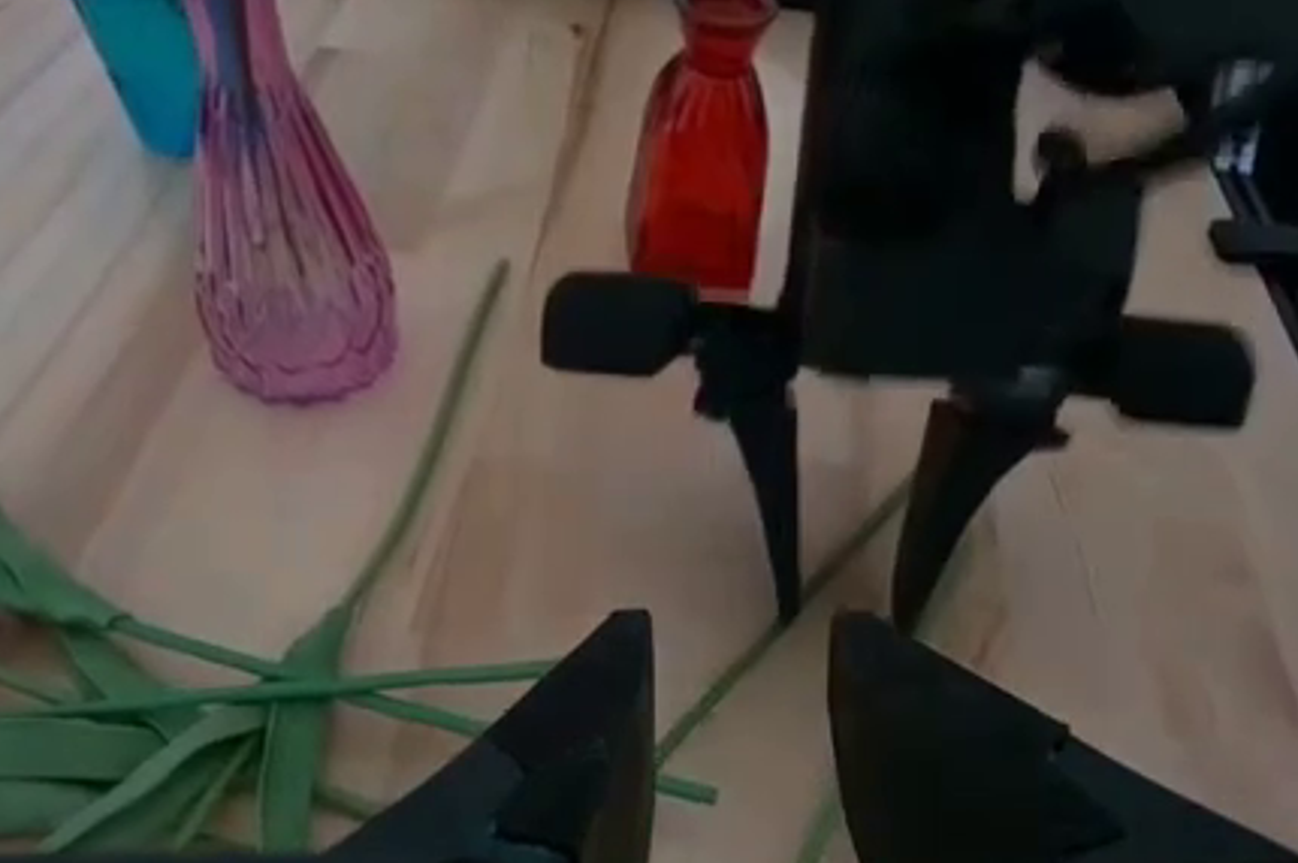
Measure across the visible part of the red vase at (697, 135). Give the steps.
Actual span: about 4.6 cm
Opposite edges: (644, 129), (764, 143)
Span in pixels = sqrt((764 - 644)^2 + (143 - 129)^2) = 121 px
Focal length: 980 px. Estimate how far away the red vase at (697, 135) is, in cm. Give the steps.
Depth = focal length * actual span / span in pixels = 980 * 4.6 / 121 = 37.3 cm
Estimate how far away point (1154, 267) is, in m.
0.453
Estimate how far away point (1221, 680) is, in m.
0.316
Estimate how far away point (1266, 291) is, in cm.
45.0
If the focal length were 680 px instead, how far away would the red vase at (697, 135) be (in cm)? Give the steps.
Depth = focal length * actual span / span in pixels = 680 * 4.6 / 121 = 25.9 cm
